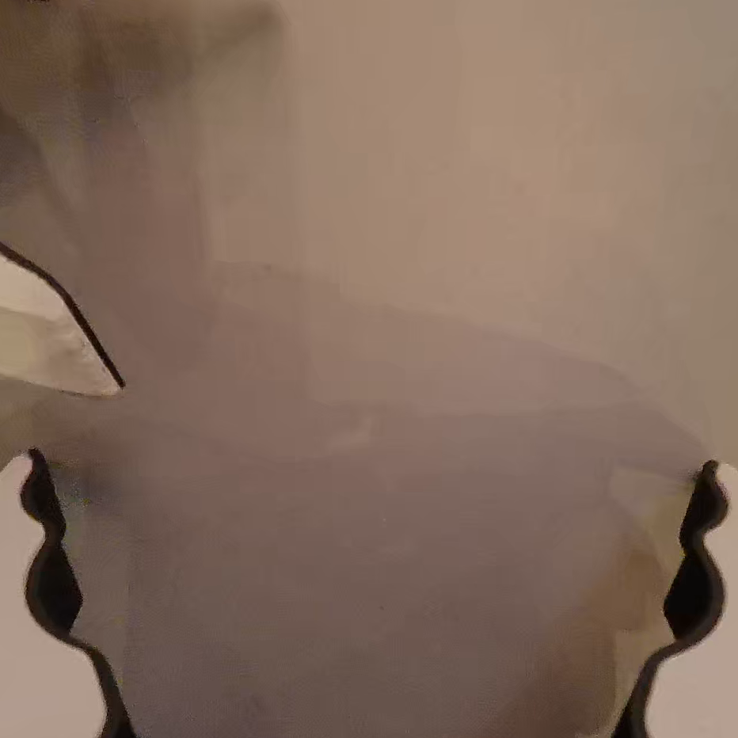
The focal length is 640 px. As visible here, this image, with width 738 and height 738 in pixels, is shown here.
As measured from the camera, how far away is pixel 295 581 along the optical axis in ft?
0.44

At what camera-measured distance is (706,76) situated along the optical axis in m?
0.17

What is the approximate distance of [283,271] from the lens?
15.6 cm

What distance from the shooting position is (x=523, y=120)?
16.8 cm

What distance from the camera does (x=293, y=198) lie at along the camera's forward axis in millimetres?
162

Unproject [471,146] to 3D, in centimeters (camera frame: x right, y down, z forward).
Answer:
(2.4, -4.9, 16.6)

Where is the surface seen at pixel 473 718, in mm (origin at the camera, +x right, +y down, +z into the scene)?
(22, 76, 124)

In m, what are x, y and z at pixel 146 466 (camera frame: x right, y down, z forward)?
(-0.050, 0.023, 0.142)

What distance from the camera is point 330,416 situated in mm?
146

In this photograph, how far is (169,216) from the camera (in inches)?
6.32

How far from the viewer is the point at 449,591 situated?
5.24 inches

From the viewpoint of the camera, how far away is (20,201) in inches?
6.36
